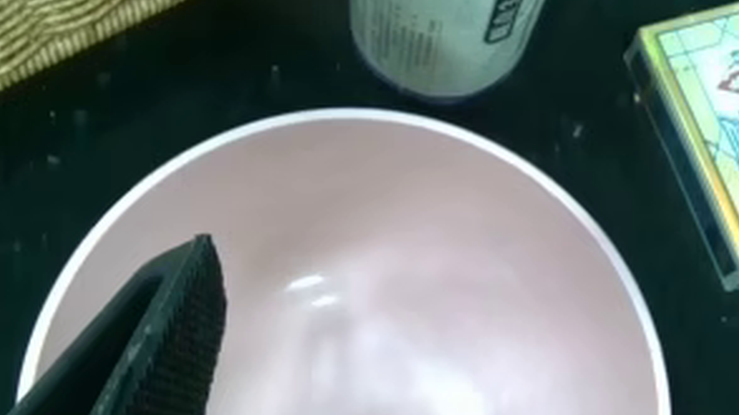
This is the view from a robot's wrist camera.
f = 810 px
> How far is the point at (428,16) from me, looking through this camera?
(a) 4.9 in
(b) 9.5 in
(b)
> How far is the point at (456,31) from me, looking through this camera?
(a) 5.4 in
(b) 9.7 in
(b)
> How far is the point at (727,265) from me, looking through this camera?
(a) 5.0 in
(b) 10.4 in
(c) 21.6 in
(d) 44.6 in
(b)
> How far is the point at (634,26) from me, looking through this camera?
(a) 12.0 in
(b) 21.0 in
(a)
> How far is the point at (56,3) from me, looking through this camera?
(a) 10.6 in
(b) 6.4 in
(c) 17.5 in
(a)
